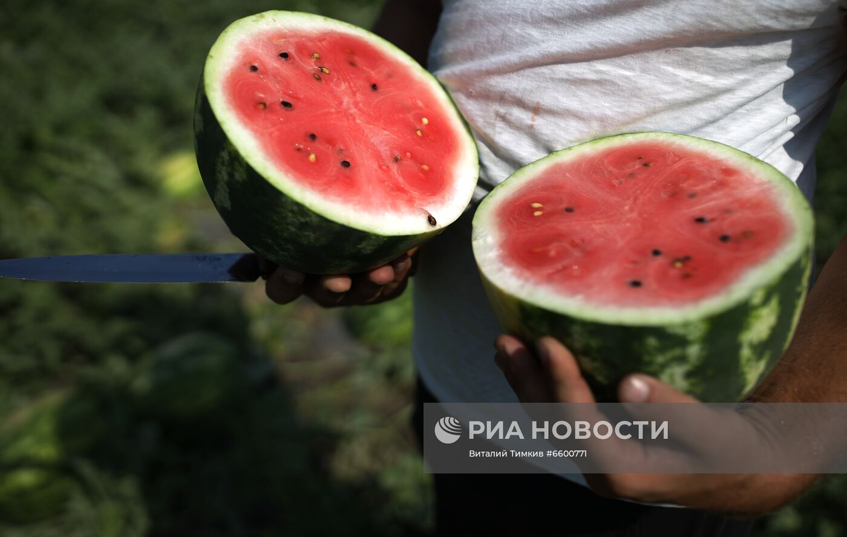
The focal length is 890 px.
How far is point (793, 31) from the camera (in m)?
0.599
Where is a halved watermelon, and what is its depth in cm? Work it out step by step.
Position in the image: (650, 260)
Opposite edges: (475, 230), (806, 285)
Apparent size = √((806 − 475)² + (285 − 230)²) = 336 px
Real size ≈ 22.0 cm
Distance = focal length × real size / apparent size = 890 × 22.0 / 336 = 58.3 cm
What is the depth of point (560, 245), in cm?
61.4
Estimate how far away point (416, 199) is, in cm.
69.3
